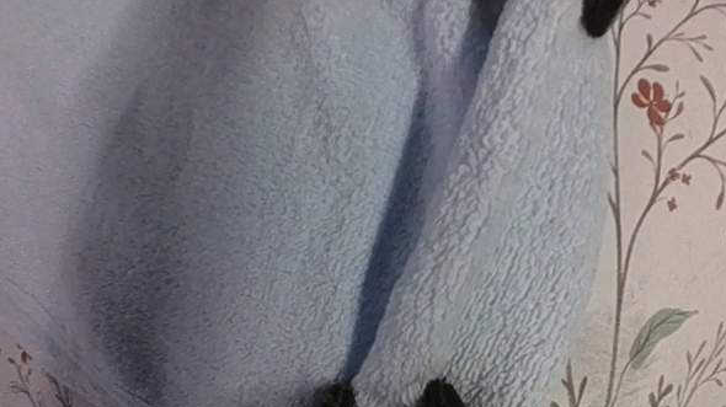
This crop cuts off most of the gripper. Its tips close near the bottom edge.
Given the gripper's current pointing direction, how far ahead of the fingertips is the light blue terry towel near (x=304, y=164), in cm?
3.7 cm
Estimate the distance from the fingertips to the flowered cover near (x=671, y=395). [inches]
3.3 in
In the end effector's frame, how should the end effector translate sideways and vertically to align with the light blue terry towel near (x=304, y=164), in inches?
Left by 0.9 in, up by 1.9 in
